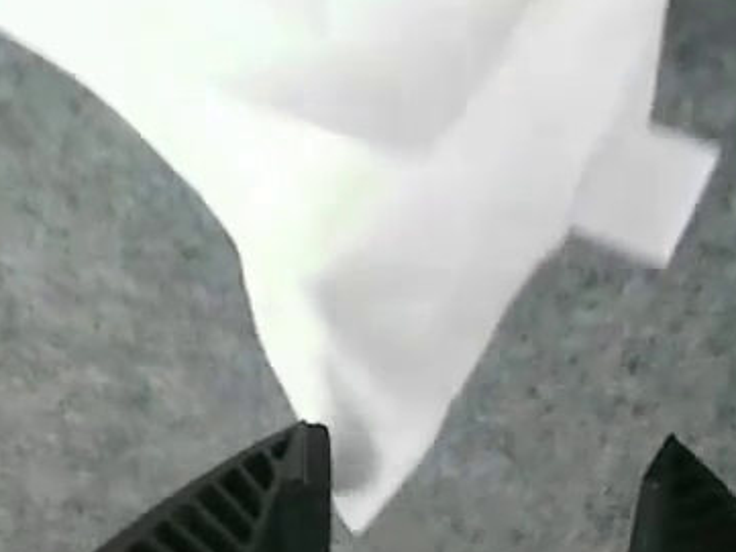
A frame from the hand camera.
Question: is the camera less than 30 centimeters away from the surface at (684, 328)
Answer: yes

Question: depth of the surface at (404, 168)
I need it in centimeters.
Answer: 15.1 centimeters

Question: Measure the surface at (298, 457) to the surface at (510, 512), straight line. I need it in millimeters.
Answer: 93 millimeters

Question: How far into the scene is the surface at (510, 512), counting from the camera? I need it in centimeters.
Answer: 20.4 centimeters

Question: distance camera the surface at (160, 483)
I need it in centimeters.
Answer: 21.0 centimeters

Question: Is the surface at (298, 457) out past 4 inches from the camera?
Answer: yes

